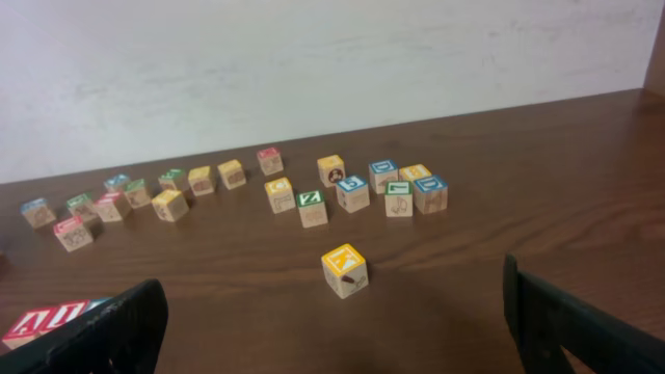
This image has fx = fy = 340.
Compared with the jaws, the red-lettered block at <24, 331> is off to the left.
Taken left-right from the claw, the cube at <351, 186> is located 2.4 cm to the right.
In the wrist camera image, the vertical offset of the red-lettered block at <24, 331> from the gripper's pointing line is 15.9 cm down.
The approach depth from the fingertips to the red-lettered block at <24, 331> is about 13.2 cm.
